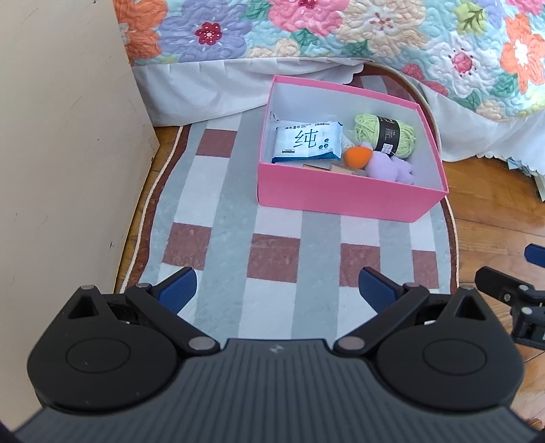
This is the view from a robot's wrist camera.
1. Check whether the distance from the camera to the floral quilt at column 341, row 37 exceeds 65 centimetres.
nope
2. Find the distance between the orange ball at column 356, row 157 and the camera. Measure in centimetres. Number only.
40.3
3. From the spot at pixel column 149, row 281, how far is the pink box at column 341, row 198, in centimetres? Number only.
30.8
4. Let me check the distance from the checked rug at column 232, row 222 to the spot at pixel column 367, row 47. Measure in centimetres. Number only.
39.1
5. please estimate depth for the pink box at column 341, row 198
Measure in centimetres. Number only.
36.0
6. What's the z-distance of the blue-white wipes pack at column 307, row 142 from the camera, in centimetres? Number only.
42.7
